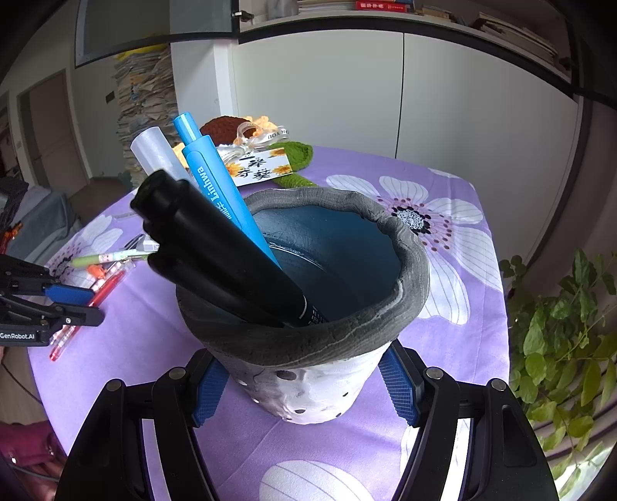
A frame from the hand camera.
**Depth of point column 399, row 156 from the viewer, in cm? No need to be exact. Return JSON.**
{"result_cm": 57}

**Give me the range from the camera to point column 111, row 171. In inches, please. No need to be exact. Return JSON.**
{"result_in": 62}

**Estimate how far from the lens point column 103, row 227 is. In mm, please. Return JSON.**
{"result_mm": 269}

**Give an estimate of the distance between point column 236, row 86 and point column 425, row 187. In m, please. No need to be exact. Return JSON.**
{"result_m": 0.68}

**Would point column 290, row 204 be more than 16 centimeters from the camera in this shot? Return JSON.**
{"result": false}

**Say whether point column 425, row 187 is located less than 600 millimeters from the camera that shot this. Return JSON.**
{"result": true}

